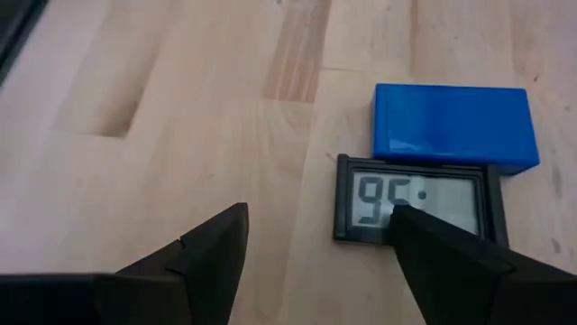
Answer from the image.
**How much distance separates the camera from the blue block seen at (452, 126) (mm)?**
118 mm.

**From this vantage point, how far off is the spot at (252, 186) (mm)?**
138 mm.

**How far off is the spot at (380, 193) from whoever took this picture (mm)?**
117 mm.

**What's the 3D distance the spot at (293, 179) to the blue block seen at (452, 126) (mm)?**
71 mm.

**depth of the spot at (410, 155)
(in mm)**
117 mm.

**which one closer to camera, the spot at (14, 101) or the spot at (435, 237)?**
The spot at (435, 237).

